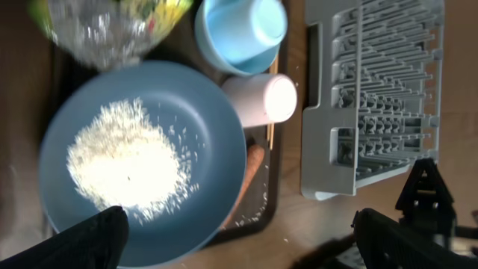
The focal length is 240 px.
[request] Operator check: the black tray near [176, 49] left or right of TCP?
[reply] left
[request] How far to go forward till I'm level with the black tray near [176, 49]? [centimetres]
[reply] 23.4
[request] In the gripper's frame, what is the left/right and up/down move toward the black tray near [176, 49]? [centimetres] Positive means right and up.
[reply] [-7.7, 3.6]
